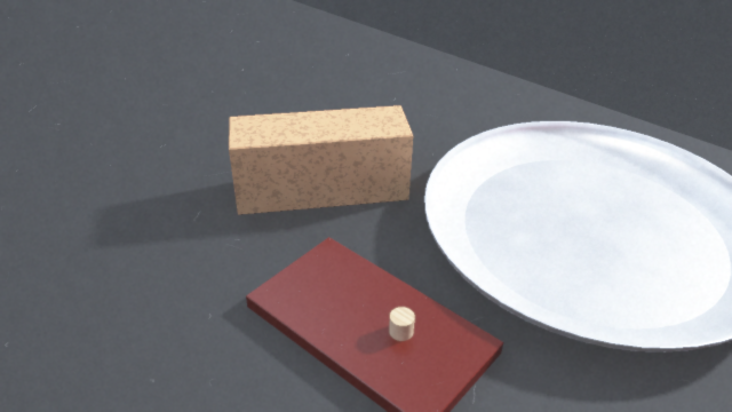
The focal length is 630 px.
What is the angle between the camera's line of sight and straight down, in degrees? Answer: 52
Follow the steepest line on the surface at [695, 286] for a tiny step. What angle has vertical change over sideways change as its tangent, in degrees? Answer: 0
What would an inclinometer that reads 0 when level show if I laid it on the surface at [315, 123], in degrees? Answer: 0
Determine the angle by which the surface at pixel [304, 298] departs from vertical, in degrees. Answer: 90
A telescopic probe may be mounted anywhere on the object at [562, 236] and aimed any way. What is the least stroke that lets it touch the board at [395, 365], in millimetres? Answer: 16
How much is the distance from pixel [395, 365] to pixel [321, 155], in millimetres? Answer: 153
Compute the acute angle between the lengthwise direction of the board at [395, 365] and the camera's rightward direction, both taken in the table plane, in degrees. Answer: 41
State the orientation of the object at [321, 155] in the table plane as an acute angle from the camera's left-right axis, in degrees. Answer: 9
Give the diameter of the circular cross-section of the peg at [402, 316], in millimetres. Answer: 13
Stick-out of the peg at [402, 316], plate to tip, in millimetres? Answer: 12
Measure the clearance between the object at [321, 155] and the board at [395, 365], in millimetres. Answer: 42
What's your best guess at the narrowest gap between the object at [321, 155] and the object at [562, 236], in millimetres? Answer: 13
